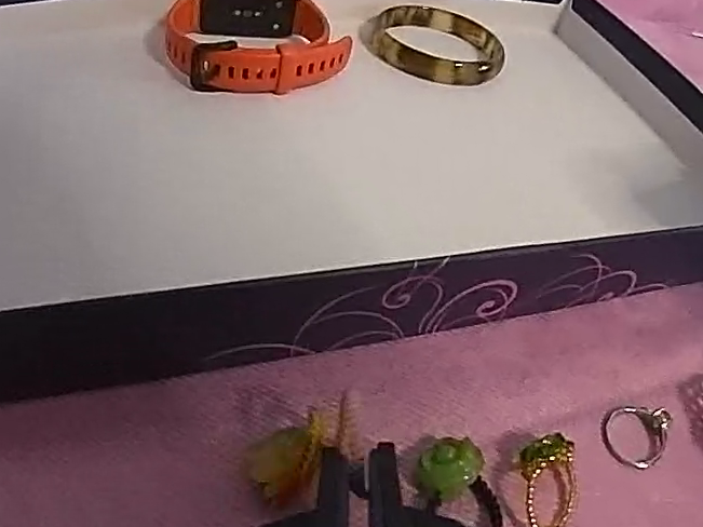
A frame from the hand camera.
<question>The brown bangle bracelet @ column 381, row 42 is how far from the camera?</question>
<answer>It's about 272 millimeters away.</answer>
